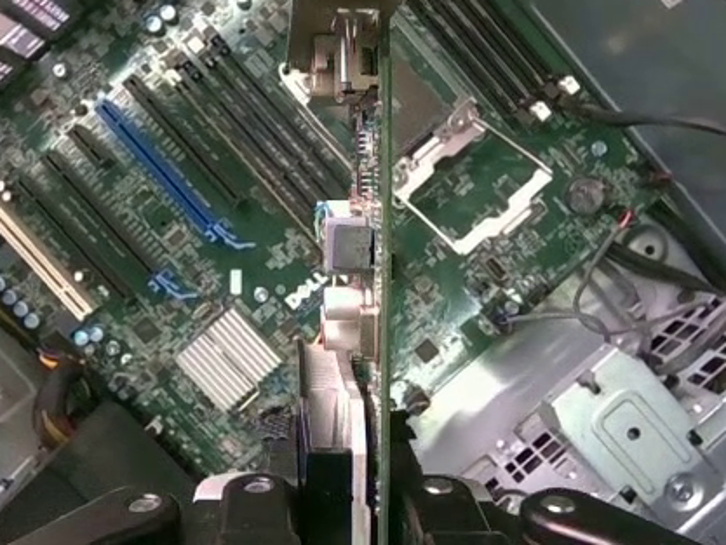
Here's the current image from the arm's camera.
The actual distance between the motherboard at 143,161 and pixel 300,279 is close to 107 millimeters.
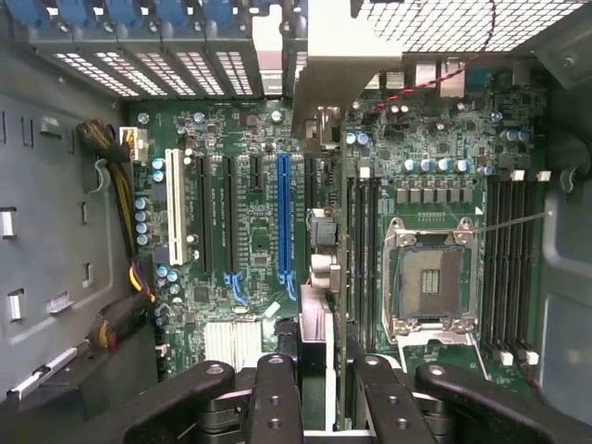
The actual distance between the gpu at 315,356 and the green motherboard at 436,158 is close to 215 millimeters.
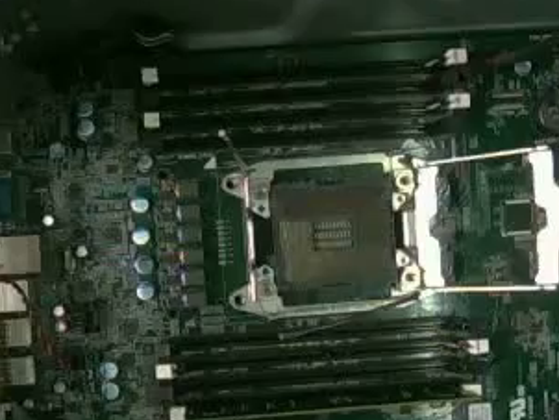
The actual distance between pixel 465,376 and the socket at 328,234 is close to 95 millimeters.
